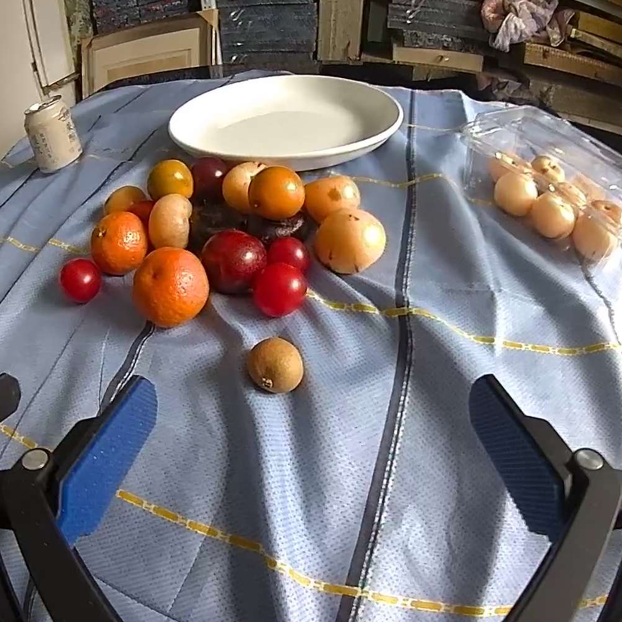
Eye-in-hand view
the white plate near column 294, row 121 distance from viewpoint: 43 centimeters
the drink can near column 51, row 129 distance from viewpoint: 36 centimeters
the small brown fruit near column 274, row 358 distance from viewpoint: 19 centimeters
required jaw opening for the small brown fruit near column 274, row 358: 3 centimeters
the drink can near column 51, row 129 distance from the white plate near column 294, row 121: 31 centimeters
